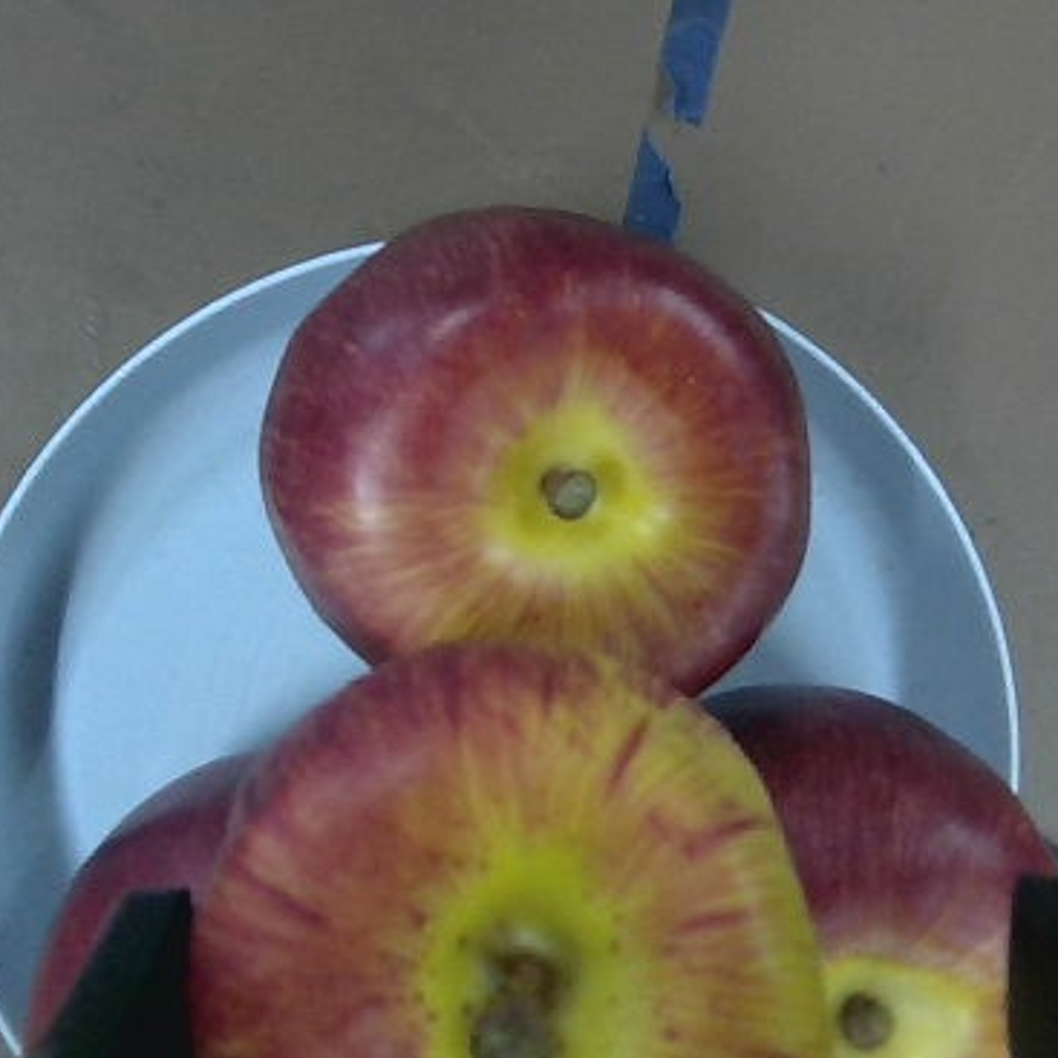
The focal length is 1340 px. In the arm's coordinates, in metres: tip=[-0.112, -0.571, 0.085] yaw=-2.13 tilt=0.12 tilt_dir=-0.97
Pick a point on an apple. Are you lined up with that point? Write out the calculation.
Apple: at (531, 433)
Where the gripper would land: (595, 918)
Error right in the picture: about -0.006 m
Error up in the picture: about 0.058 m
Picture right, in the arm's axes = (cos(yaw), sin(yaw)) = (cos(-2.13), sin(-2.13)) = (-0.531, -0.848)
Picture up, in the arm's axes = (-sin(yaw), cos(yaw)) = (0.848, -0.531)
Move = error right * picture right + error up * picture up = -0.006 * (-0.531, -0.848) + 0.058 * (0.848, -0.531) = (0.052, -0.026) m
Goal = tip + move = (-0.112, -0.571) + (0.052, -0.026) = (-0.060, -0.597) m
Length of the move = sqrt(0.052^2 + (-0.026)^2) = 0.058 m
Lined up (within 0.02 m)? 0.058 >= 0.02, so no
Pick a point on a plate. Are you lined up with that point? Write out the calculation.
Plate: at (134, 641)
Where the gripper would land: (595, 918)
Error right in the picture: about -0.073 m
Error up in the picture: about 0.023 m
Picture right, in the arm's axes = (cos(yaw), sin(yaw)) = (cos(-2.13), sin(-2.13)) = (-0.531, -0.848)
Picture up, in the arm's axes = (-sin(yaw), cos(yaw)) = (0.848, -0.531)
Move = error right * picture right + error up * picture up = -0.073 * (-0.531, -0.848) + 0.023 * (0.848, -0.531) = (0.058, 0.050) m
Goal = tip + move = (-0.112, -0.571) + (0.058, 0.050) = (-0.054, -0.521) m
Length of the move = sqrt(0.058^2 + 0.050^2) = 0.077 m
Lined up (within 0.02 m)? 0.077 >= 0.02, so no
